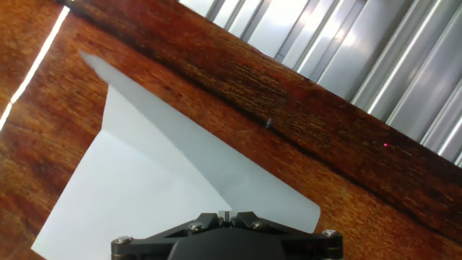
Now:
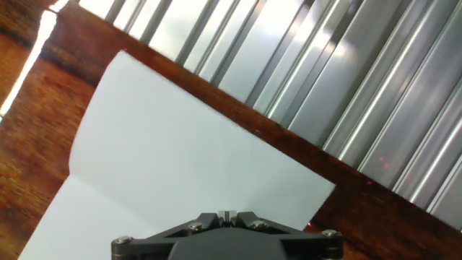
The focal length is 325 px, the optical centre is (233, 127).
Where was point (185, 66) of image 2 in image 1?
[215, 21]
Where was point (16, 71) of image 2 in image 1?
[49, 27]
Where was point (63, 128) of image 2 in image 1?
[95, 84]
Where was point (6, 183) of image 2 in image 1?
[39, 138]
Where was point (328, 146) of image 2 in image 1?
[357, 101]
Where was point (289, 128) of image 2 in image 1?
[318, 83]
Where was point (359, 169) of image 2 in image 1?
[388, 122]
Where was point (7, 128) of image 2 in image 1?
[40, 84]
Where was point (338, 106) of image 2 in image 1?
[367, 60]
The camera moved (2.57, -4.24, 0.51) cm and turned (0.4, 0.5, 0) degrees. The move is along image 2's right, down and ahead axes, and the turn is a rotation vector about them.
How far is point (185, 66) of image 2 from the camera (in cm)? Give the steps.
Same point in image 1: (215, 21)
Lens distortion: small
Without the rotation = (215, 21) rotated by (-0.4, -0.5, 0) degrees = (212, 23)
Parallax in y = 23 - 66 = -43 px
Pixels from centre = 23 - 127 = -104 px
Depth = (focal length × move down - pixels from centre × move ahead) / parallax = (325 × (-4.24) - (-104) × 0.51) / (-43) = (-1378 - (-53.04)) / (-43) = -1324.96 / (-43) = 30.8 cm
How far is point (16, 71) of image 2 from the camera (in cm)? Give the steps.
Same point in image 1: (49, 27)
Lens distortion: small
Without the rotation = (49, 27) rotated by (-0.4, -0.5, 0) degrees = (46, 29)
Parallax in y = 29 - 71 = -42 px
Pixels from centre = 29 - 127 = -98 px
Depth = (focal length × move down - pixels from centre × move ahead) / parallax = (325 × (-4.24) - (-98) × 0.51) / (-42) = (-1378 - (-49.98)) / (-42) = -1328.02 / (-42) = 31.6 cm
